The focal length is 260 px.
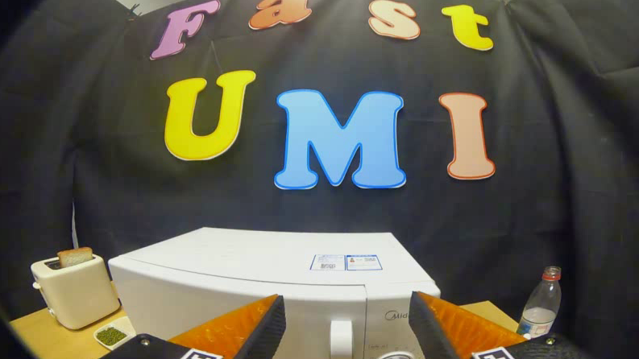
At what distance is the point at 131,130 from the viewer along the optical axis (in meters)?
0.703

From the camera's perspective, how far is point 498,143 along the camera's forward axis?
2.021ft

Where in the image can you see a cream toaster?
(73, 290)

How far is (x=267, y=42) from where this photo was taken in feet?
2.378

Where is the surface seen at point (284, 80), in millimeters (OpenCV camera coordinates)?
(-105, -322, 702)

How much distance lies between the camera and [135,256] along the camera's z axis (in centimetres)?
26.9

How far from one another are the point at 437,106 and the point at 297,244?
22.21 inches

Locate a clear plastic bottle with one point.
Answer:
(541, 304)

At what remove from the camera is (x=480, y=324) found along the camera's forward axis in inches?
3.47

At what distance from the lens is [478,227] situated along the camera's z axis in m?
0.598

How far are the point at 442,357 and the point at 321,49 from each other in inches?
32.34

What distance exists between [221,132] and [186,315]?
0.593 meters

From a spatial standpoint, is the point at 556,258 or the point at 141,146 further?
the point at 141,146

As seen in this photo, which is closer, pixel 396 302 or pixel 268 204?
pixel 396 302

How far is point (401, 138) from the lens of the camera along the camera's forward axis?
0.656 meters

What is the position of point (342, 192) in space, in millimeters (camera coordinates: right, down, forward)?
(59, 38, 666)

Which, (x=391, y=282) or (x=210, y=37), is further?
(x=210, y=37)

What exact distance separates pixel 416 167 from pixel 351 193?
18.4 centimetres

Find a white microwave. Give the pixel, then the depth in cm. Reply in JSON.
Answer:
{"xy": [300, 332], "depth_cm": 20.3}

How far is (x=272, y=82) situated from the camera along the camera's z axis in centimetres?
70.5
